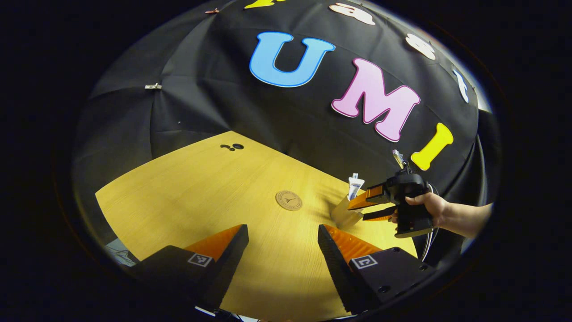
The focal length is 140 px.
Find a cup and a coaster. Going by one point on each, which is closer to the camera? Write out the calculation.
Cup: pixel (344, 217), depth ≈ 39.4 cm
Coaster: pixel (288, 200), depth ≈ 43.8 cm
Compare the depths: 39.4 < 43.8
Answer: cup
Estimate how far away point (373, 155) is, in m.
0.589
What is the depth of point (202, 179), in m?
0.358
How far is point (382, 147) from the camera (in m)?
0.554
